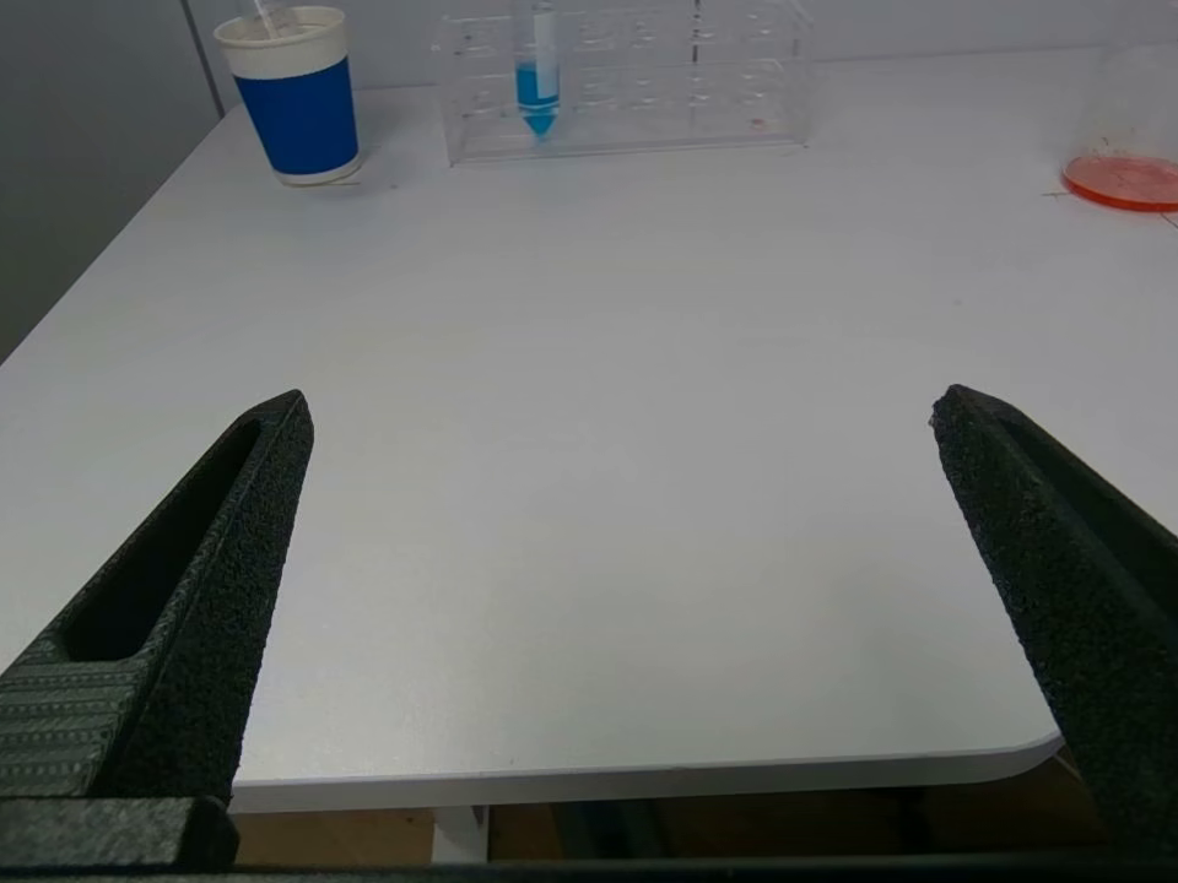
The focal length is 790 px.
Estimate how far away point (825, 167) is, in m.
0.491
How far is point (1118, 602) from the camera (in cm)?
8.0
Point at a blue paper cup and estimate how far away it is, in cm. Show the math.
Location: (291, 65)
Endpoints: (244, 102), (352, 90)
Apparent span = sqrt((352 - 244)^2 + (102 - 90)^2) = 109 px
Actual span: about 6.6 cm
Depth = focal length * actual span / apparent span = 790 * 6.6 / 109 = 47.8 cm
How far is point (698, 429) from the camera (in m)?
0.317
